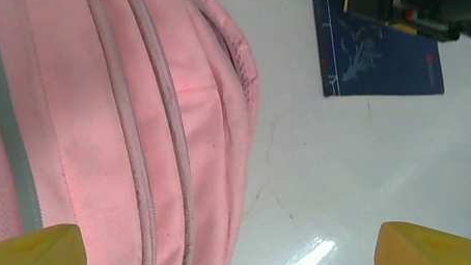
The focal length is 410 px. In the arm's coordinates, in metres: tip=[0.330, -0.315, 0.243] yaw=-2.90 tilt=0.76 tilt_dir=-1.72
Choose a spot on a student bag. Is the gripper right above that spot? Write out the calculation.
Student bag: pixel (77, 102)
Where the gripper would land: (155, 218)
Offset right in the picture ~ -0.038 m
Offset up in the picture ~ 0.052 m
Picture right, in the arm's axes = (cos(yaw), sin(yaw)) = (cos(-2.90), sin(-2.90)) = (-0.971, -0.239)
Picture up, in the arm's axes = (-sin(yaw), cos(yaw)) = (0.239, -0.971)
Move = offset right * picture right + offset up * picture up = -0.038 * (-0.971, -0.239) + 0.052 * (0.239, -0.971) = (0.049, -0.041) m
Goal = tip + move = (0.330, -0.315) + (0.049, -0.041) = (0.379, -0.356) m
Length of the move = sqrt(0.049**2 + (-0.041)**2) = 0.064 m
Lined up (within 0.02 m)? 0.064 >= 0.02, so no
